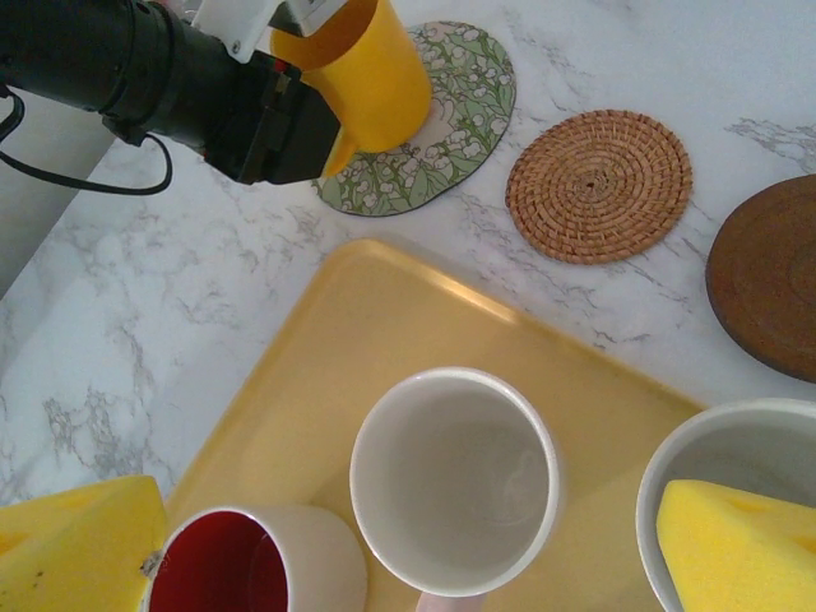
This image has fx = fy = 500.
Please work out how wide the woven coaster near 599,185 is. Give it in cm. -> Approximately 10.6 cm.
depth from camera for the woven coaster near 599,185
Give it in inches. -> Approximately 12.1 in.
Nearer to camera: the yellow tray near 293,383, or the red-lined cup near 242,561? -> The red-lined cup.
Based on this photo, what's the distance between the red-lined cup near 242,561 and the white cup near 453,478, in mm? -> Approximately 138 mm.
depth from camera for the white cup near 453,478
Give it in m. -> Approximately 0.268 m.
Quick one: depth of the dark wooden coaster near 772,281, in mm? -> Approximately 251 mm.
